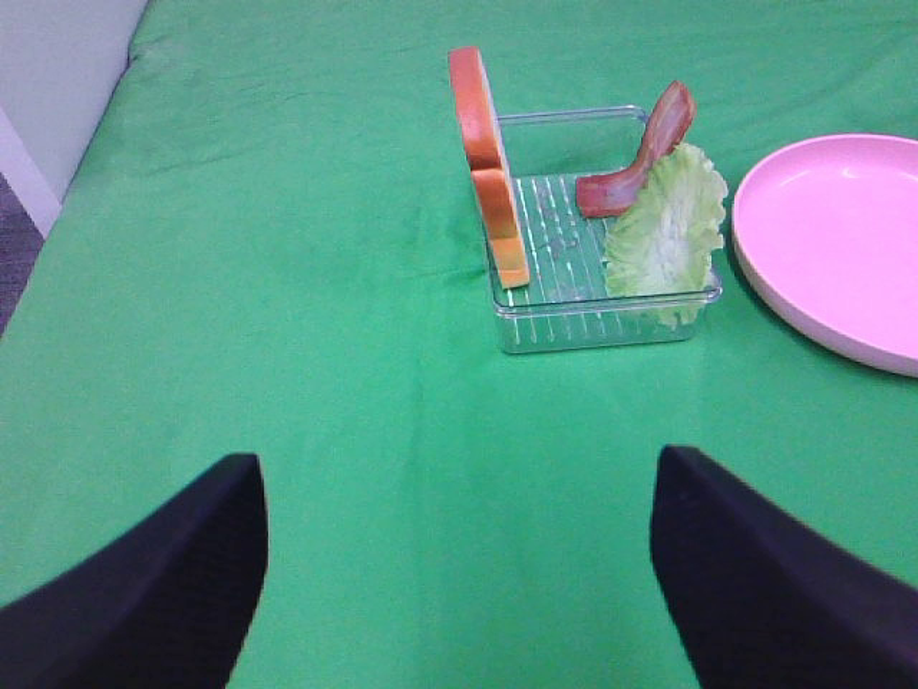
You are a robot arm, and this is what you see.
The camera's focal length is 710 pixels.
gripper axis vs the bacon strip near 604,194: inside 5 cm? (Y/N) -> N
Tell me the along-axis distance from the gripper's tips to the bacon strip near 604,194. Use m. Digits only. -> 0.425
